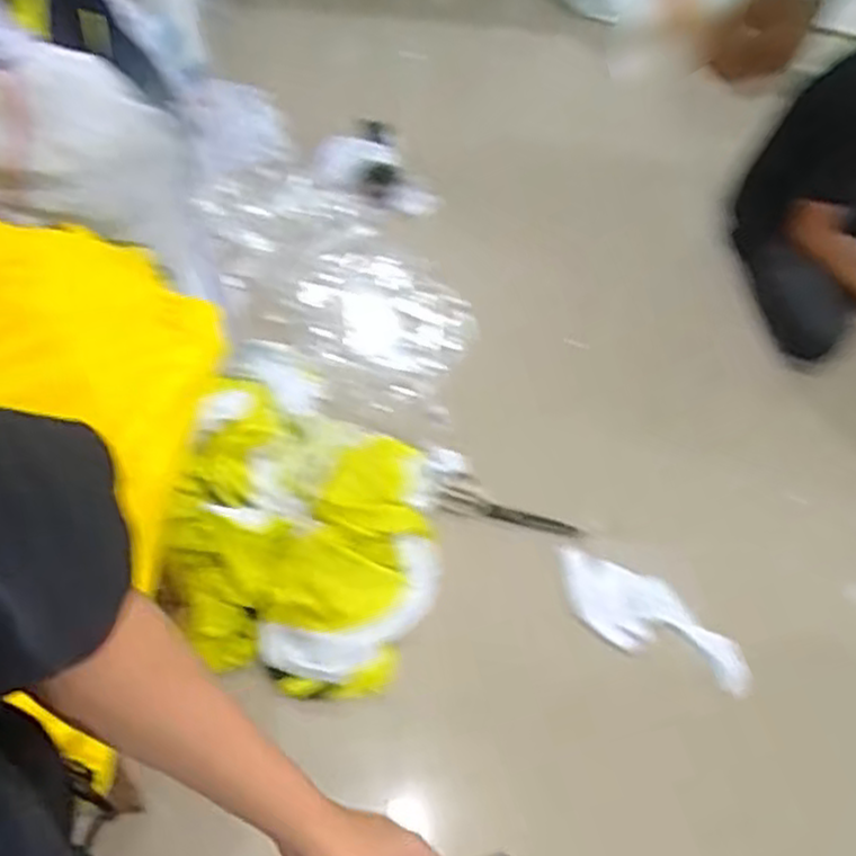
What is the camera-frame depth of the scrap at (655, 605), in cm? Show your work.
Edge pixels: (558, 550), (746, 694)
Actual span across the line of sight ≈ 45.5 cm
Span in the image = √((746 - 558)² + (694 - 550)²) = 237 px
Focal length ≈ 840 px
Distance from the camera = focal length · actual span / span in the image = 840 · 45.5 / 237 = 161.3 cm
